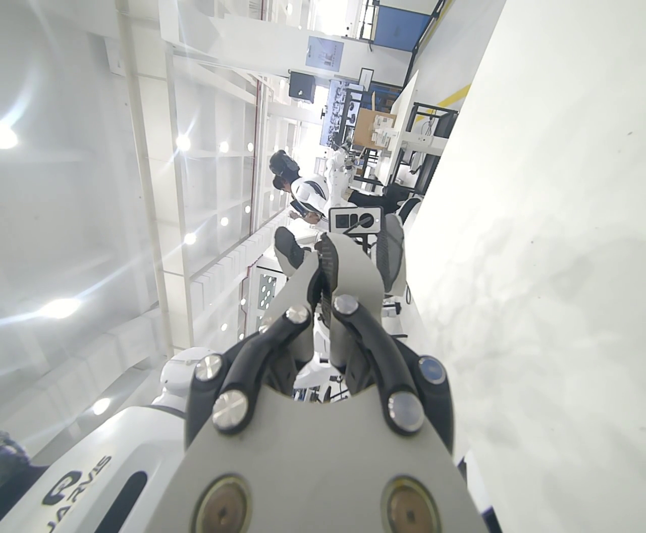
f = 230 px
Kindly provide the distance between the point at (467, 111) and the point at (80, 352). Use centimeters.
~443.8cm.

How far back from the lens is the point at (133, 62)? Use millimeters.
~2476mm.

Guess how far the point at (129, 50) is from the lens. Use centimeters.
~241.8cm.

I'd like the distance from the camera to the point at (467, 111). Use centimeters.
~38.9cm.

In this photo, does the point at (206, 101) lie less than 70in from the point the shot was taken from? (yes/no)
No.

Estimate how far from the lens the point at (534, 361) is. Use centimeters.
~18.6cm.

